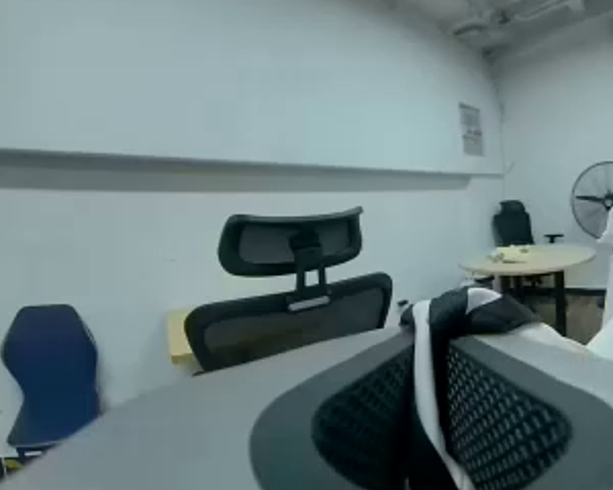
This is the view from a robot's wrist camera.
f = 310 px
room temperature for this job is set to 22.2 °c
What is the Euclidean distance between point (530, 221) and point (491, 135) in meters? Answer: 1.14 m
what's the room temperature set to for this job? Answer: it's set to 22.2 °c.
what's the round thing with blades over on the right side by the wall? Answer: a large fan
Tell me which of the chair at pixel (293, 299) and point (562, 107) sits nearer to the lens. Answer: The chair at pixel (293, 299)
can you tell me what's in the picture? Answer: a white-walled room with several chairs, a grey surface up close with black and white fabric draped near it, and a round table and a fan in the back.
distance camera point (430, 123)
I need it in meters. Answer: 2.42 m
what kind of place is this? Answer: an office-like room
